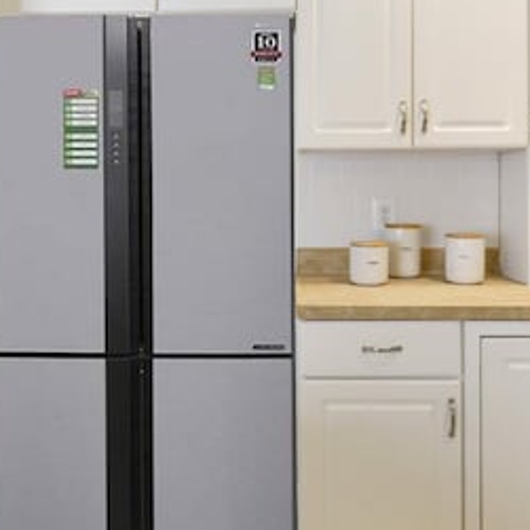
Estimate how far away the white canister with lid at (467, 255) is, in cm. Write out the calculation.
Opposite edges: (464, 231), (464, 285)
Real size ~ 17.9 cm
Size in the image = 285 - 231 = 54 px
Focal length ~ 660 px
Depth = focal length * real size / size in the image = 660 * 17.9 / 54 = 218.8 cm
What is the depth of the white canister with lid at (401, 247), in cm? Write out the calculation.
Opposite edges: (403, 222), (403, 278)
Real size ~ 20.1 cm
Size in the image = 278 - 222 = 56 px
Depth = focal length * real size / size in the image = 660 * 20.1 / 56 = 236.9 cm
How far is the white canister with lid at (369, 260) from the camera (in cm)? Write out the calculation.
Opposite edges: (368, 240), (368, 286)
Real size ~ 15.4 cm
Size in the image = 286 - 240 = 46 px
Depth = focal length * real size / size in the image = 660 * 15.4 / 46 = 221.0 cm
